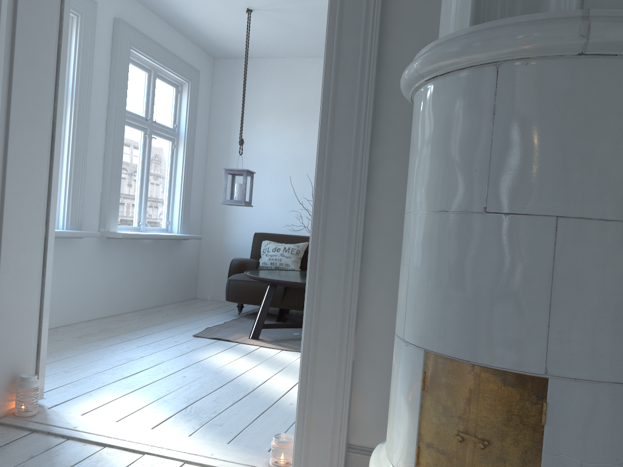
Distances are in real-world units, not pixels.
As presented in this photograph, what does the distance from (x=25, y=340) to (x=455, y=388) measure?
6.40ft

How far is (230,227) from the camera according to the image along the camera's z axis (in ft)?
20.4

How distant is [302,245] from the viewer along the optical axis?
5612 millimetres

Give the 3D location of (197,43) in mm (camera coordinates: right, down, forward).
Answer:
(-1228, -2154, 5809)

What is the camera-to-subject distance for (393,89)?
1772 mm

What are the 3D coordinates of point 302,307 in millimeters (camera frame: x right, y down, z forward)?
(-87, 590, 4972)

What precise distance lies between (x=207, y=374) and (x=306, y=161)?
3.34 metres

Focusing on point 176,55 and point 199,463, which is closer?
point 199,463

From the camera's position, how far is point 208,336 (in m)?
4.22

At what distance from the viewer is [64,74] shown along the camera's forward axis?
2.43m

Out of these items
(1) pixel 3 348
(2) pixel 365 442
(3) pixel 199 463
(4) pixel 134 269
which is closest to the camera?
(2) pixel 365 442

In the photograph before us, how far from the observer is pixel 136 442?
2.09 meters

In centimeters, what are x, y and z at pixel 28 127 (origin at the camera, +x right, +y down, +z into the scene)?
(-119, -49, 226)

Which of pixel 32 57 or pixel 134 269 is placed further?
pixel 134 269

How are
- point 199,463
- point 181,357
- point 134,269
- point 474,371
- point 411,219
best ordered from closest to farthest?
point 474,371 → point 411,219 → point 199,463 → point 181,357 → point 134,269

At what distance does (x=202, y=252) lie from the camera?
20.7ft

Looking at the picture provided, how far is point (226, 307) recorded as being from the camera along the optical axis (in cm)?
578

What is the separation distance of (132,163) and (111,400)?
9.73 feet

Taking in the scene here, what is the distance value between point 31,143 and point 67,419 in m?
1.17

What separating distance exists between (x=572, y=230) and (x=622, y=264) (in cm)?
11

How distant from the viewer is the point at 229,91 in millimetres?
6235

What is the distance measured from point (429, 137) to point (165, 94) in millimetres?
4746

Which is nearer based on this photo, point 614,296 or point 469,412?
point 614,296
